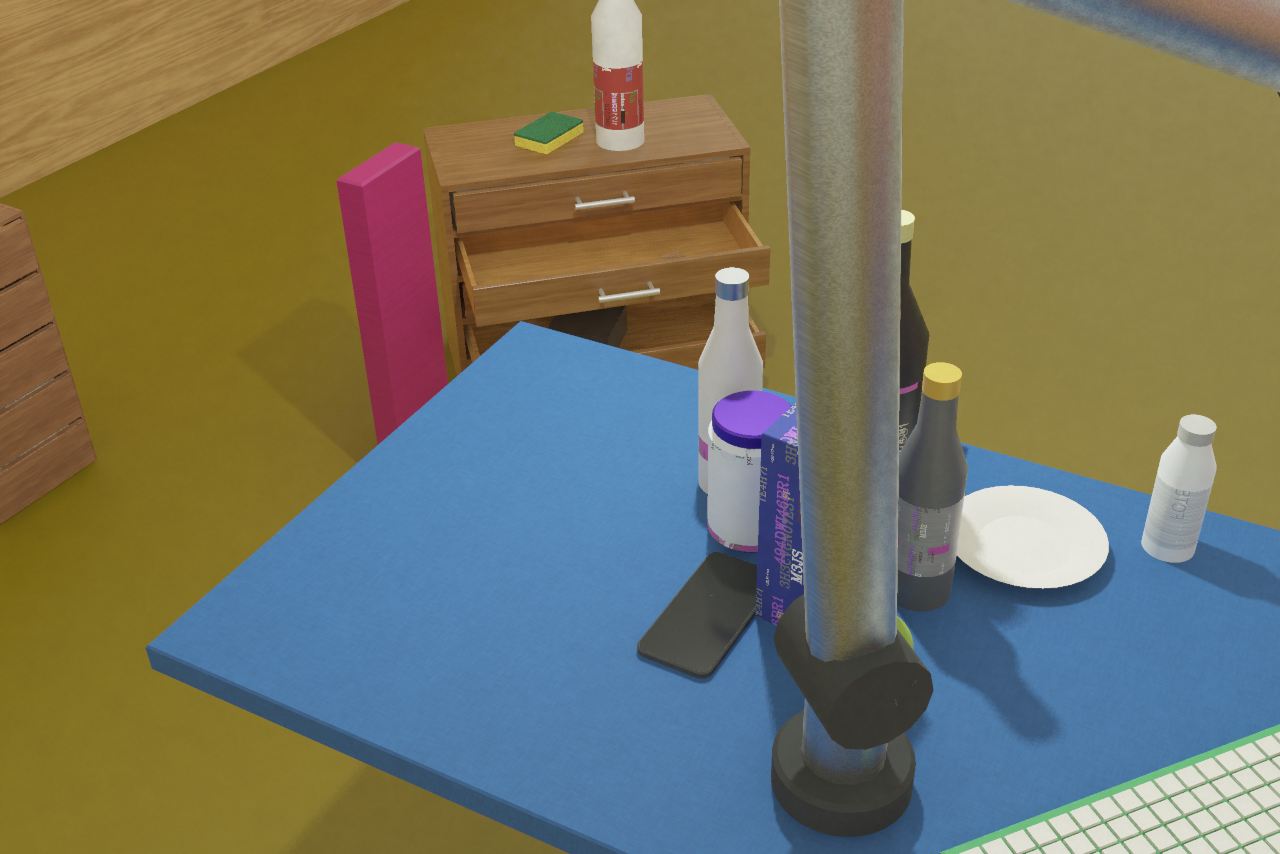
What's the camera depth reading for the bottle seen at (1181, 492)? Use a full sentence. -> The camera sees the bottle seen at (1181, 492) at a depth of 4.2 feet.
What's the camera depth reading for the spot at (277, 290)? Use a full sentence. -> The camera sees the spot at (277, 290) at a depth of 10.3 feet.
What's the camera depth reading for the plate seen at (1030, 537)? Use a full sentence. -> The camera sees the plate seen at (1030, 537) at a depth of 4.4 feet.
What's the camera depth reading for the spot at (1136, 608)? Use a full sentence. -> The camera sees the spot at (1136, 608) at a depth of 4.2 feet.
What's the camera depth reading for the jar seen at (738, 465)? Use a full sentence. -> The camera sees the jar seen at (738, 465) at a depth of 4.2 feet.
What's the camera depth reading for the spot at (822, 675)? Use a full sentence. -> The camera sees the spot at (822, 675) at a depth of 3.3 feet.
the depth at the spot at (823, 793)? Use a full sentence. -> The camera sees the spot at (823, 793) at a depth of 3.5 feet.
